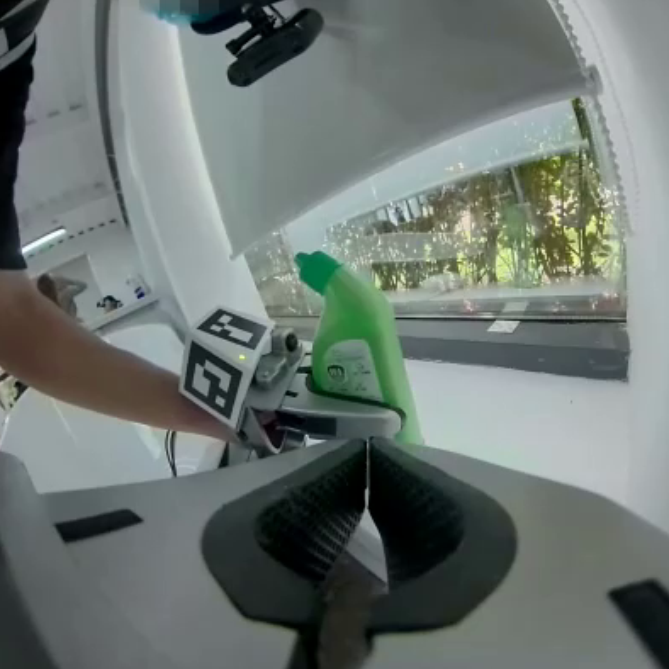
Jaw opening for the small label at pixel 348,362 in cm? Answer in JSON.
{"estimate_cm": 4.1}
